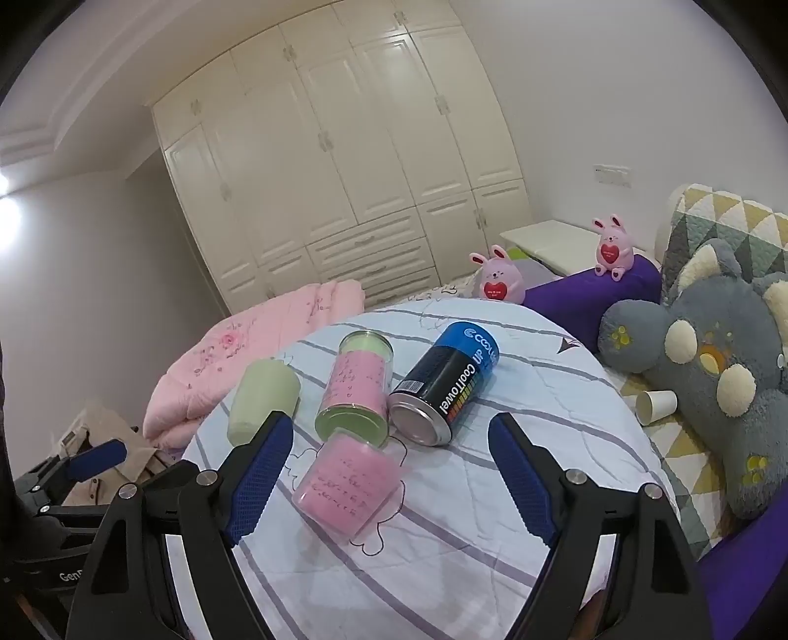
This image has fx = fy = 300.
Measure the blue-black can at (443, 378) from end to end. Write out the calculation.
Physical size ≈ 12.5 cm
Edge pixels: (408, 438), (476, 324)
Size in pixels = √((476 - 408)² + (438 - 324)²) = 133 px
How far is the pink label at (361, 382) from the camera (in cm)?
29.0
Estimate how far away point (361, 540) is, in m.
0.192
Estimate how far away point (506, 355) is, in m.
0.323
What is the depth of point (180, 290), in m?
2.728
